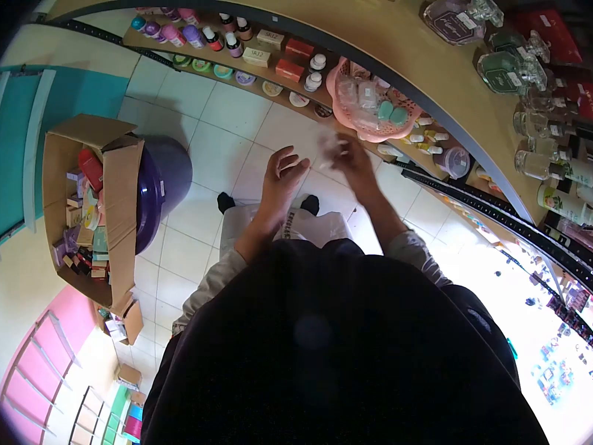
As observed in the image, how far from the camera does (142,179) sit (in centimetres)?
60.2

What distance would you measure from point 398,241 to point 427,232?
1093 mm

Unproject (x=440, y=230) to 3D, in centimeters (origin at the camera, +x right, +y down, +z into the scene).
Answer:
(89.9, 4.0, 122.2)

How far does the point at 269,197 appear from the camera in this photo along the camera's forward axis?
359mm

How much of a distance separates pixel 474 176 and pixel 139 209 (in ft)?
3.99

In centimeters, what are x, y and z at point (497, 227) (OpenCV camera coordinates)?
(100.7, 1.3, 81.7)

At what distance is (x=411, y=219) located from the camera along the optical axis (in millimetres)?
1212

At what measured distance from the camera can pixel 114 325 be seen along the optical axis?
3.715ft

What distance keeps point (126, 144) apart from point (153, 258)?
0.98 meters

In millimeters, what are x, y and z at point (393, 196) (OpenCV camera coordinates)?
(524, -146, 1154)

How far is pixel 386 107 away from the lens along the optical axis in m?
0.52

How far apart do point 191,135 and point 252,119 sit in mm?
312

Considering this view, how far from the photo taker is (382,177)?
1.12 meters

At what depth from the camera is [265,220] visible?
1.158 ft

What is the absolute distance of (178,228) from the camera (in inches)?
43.90

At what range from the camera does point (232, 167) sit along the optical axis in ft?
3.45

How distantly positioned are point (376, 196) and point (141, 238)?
76.8cm

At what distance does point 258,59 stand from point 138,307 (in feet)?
5.61
